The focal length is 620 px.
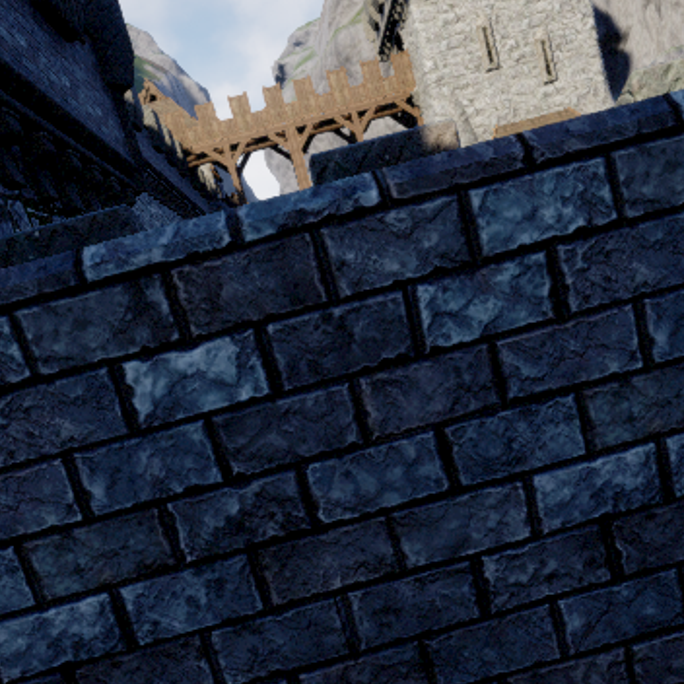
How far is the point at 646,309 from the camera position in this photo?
5.28ft

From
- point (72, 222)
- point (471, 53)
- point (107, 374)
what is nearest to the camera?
point (107, 374)

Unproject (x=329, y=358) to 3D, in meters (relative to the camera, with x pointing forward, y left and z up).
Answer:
(1.58, 0.03, -0.05)

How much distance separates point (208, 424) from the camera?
61.9 inches

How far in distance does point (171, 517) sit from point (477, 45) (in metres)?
39.6

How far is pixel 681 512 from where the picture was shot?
164cm

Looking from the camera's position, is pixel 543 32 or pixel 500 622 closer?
pixel 500 622

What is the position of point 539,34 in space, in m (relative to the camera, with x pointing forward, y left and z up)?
(36.63, -10.98, 16.76)

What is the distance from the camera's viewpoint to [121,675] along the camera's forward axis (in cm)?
159

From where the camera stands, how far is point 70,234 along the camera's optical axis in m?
5.71

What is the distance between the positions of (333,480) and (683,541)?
985 mm

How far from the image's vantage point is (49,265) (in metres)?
1.56

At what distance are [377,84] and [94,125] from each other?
3128cm

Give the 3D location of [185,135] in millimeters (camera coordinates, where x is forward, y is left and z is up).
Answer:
(39148, 9278, 12052)

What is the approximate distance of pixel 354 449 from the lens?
62.7 inches

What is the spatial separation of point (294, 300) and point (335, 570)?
720 mm

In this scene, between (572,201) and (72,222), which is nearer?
(572,201)

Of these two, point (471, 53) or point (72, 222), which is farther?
point (471, 53)

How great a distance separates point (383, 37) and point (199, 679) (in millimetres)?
46431

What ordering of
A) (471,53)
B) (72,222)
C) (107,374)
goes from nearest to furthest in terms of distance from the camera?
(107,374), (72,222), (471,53)

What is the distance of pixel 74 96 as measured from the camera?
34.6 feet

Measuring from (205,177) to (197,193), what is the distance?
116 inches

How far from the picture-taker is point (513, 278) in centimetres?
159
